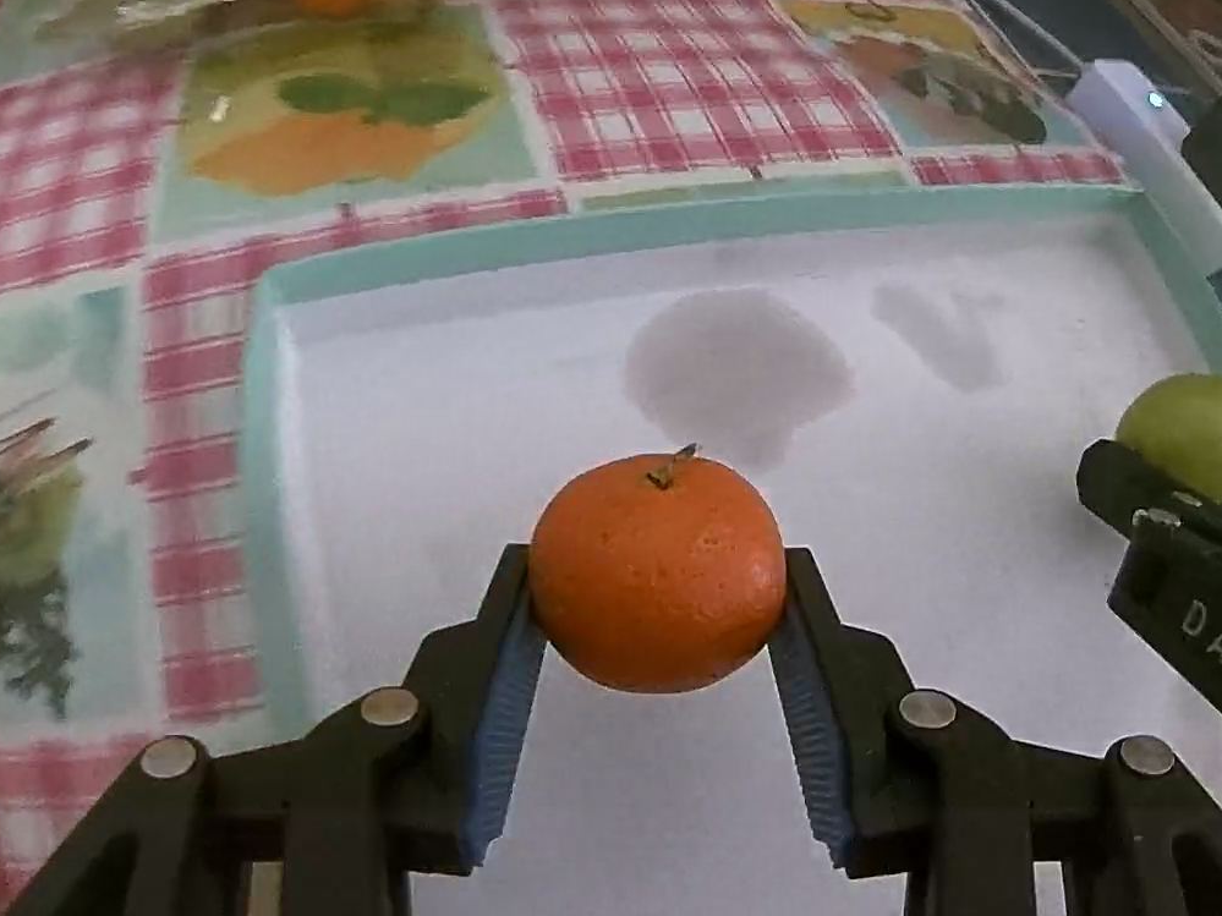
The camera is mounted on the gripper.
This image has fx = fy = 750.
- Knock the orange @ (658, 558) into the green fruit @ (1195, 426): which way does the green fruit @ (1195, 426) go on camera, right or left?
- Right
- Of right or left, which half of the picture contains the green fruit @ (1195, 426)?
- Right
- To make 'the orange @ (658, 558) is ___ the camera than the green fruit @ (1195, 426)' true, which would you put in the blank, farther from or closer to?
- Closer to
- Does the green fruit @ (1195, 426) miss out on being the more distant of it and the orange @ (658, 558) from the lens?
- No
